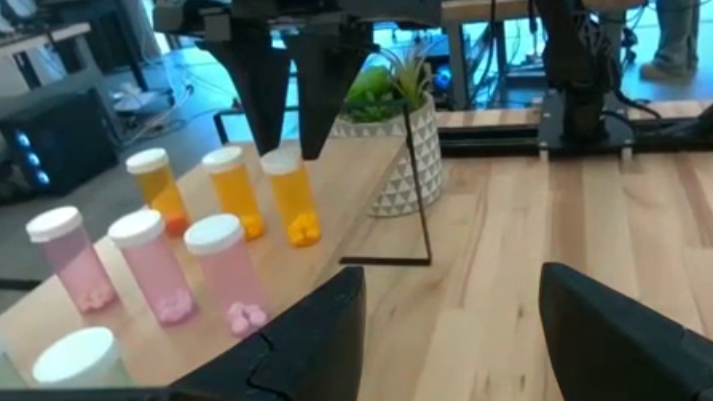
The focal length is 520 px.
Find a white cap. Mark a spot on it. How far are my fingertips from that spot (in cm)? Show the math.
Where the fingertips would meet: pixel (452, 288), depth ≈ 11.0 cm
White cap: pixel (137, 226), depth ≈ 26.5 cm
Ahead = object depth − fingertip depth = 26.5 − 11.0 = 15.5 cm
Right of the fingertips ≈ -14.7 cm
Down from the fingertips ≈ -0.5 cm
Straight-line distance = √(ahead² + right² + down²) = √(15.5² + (-14.7)² + (-0.5)²) = 21.4 cm
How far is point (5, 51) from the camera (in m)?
2.81
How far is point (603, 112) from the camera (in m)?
0.70
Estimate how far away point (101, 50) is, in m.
3.63
